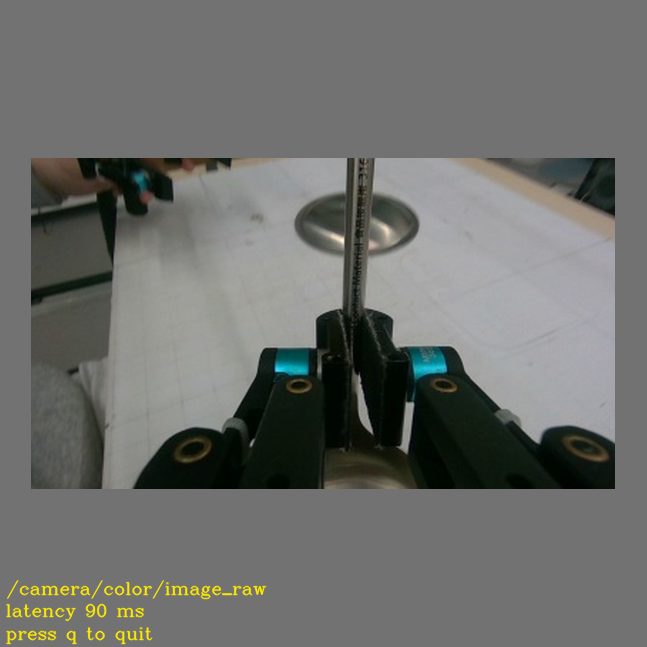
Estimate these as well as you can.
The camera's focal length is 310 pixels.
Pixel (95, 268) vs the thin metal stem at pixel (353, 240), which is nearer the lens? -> the thin metal stem at pixel (353, 240)
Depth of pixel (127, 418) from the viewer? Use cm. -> roughly 21.3 cm
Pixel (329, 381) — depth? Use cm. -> roughly 7.9 cm
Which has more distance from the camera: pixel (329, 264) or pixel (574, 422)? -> pixel (329, 264)
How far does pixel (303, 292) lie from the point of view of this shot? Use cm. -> roughly 29.3 cm
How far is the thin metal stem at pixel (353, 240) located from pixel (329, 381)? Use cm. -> roughly 4.3 cm
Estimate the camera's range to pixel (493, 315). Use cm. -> roughly 26.2 cm
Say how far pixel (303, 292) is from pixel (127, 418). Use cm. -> roughly 17.1 cm
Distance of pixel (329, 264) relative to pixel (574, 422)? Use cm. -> roughly 23.3 cm
